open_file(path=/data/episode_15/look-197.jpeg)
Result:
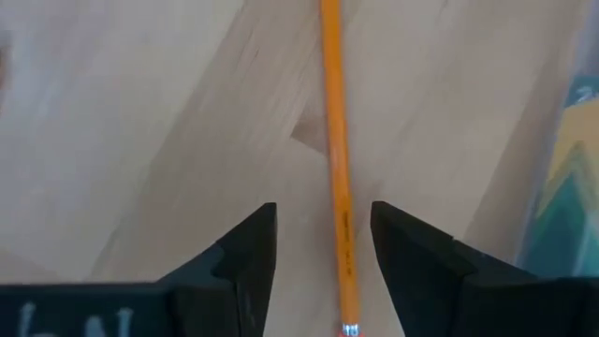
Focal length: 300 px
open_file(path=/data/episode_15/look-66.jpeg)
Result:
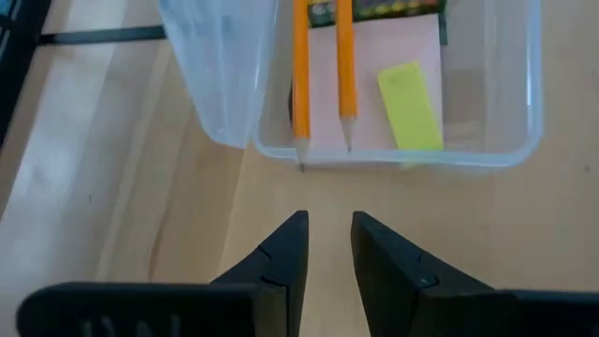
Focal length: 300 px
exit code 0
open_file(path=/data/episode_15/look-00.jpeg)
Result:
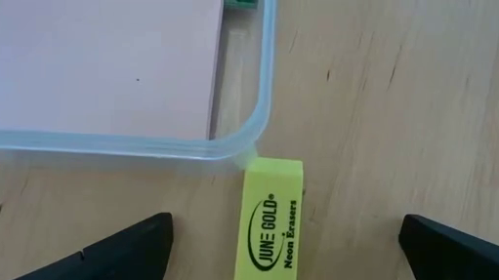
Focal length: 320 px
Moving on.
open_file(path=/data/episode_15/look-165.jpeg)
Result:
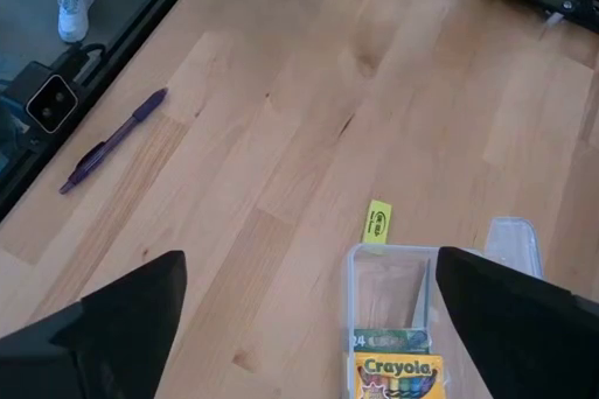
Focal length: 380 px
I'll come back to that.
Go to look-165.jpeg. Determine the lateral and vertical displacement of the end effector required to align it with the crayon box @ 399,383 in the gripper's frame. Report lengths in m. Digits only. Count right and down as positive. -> 0.08, 0.17
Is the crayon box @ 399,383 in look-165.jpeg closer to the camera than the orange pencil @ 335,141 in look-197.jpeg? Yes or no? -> no
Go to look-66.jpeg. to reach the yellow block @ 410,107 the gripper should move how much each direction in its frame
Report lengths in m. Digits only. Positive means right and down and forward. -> 0.04, -0.03, 0.06
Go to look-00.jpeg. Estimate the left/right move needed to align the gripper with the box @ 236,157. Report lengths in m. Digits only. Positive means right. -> -0.02
